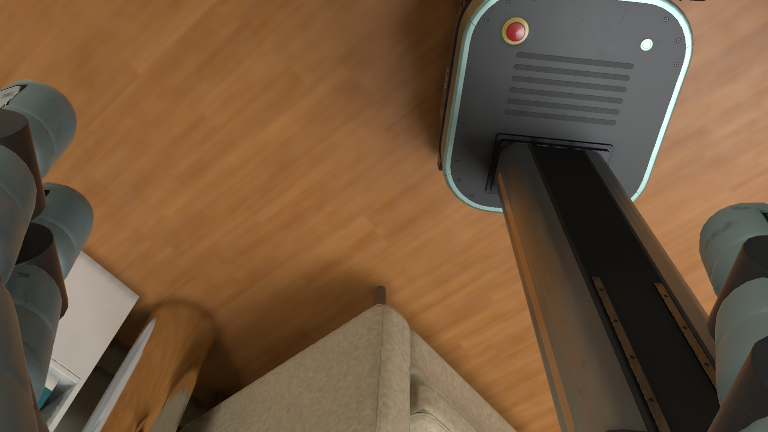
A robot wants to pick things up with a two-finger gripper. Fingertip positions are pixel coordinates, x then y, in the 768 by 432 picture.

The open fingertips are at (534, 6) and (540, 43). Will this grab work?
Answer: No

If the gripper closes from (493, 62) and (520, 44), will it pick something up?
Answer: No

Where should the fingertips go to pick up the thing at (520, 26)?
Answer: [[501, 40], [529, 21]]

